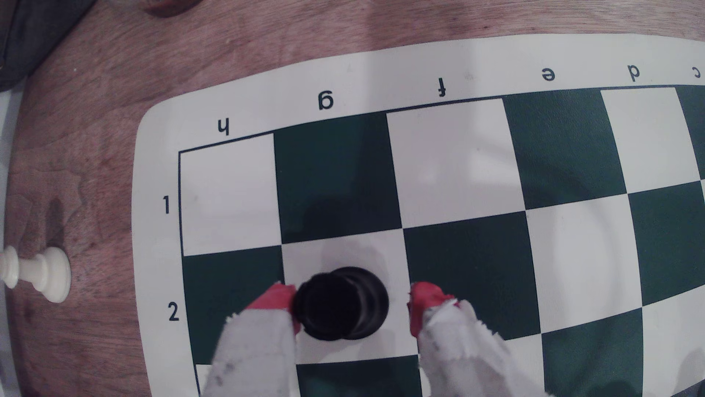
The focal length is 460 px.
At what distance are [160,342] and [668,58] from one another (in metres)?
0.217

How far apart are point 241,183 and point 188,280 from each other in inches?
1.47

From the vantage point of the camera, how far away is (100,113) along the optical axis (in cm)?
15.9

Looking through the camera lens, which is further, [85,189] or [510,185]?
[85,189]

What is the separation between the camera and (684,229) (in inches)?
4.62

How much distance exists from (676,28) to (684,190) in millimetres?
72

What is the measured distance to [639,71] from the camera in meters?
0.129

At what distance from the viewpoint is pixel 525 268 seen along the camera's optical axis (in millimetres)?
125

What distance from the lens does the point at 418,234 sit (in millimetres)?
131

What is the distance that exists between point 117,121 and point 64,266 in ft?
0.216

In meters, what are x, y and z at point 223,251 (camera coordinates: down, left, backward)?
(0.014, 0.047, -0.139)

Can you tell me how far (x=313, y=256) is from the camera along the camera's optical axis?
13.4cm

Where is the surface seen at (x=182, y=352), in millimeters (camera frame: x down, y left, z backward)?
(49, 64, -135)

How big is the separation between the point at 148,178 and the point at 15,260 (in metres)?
0.070

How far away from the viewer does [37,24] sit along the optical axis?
144 mm

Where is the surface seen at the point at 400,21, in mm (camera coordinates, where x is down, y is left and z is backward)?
(-64, -10, -144)

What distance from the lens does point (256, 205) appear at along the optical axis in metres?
0.140

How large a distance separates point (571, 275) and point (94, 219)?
0.173 m

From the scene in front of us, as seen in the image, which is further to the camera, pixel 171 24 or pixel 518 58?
pixel 171 24

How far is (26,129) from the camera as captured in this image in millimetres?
170

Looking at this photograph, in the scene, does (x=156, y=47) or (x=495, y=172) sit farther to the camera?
(x=156, y=47)
